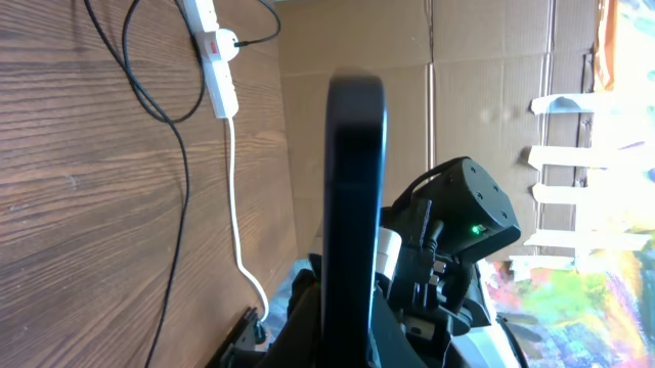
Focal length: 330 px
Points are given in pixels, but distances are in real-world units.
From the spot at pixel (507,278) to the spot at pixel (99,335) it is 1.062 metres.
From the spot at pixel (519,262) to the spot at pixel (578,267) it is 0.168 metres.
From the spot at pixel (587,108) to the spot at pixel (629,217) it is 0.340 metres.
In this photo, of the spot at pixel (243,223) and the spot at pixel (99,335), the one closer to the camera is the spot at pixel (99,335).
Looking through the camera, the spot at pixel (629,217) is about 0.939 metres away.
